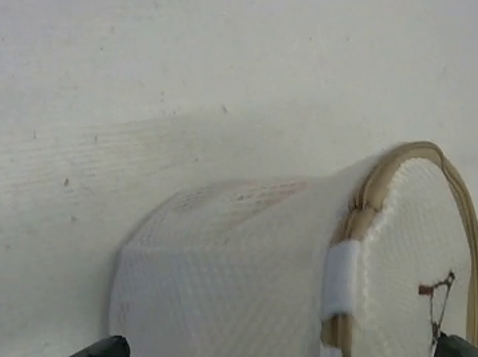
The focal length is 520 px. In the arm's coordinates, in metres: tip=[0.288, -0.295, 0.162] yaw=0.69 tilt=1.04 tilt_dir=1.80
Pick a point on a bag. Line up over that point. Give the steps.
Bag: at (271, 333)
Spot straight below the gripper: (162, 319)
Gap right in the picture: about 0.015 m
Gap up in the picture: about -0.002 m
Picture right, in the arm's axes = (cos(yaw), sin(yaw)) = (cos(0.69), sin(0.69)) = (0.771, 0.637)
Picture up, in the arm's axes = (-sin(yaw), cos(yaw)) = (-0.637, 0.771)
Move = gap right * picture right + gap up * picture up = 0.015 * (0.771, 0.637) + (-0.002) * (-0.637, 0.771) = (0.013, 0.008) m
New position = tip + move = (0.288, -0.295) + (0.013, 0.008) = (0.301, -0.287) m
Length of the move = sqrt(0.013^2 + 0.008^2) = 0.015 m
Already lined up (within 0.02 m)? 0.015 < 0.02, so yes
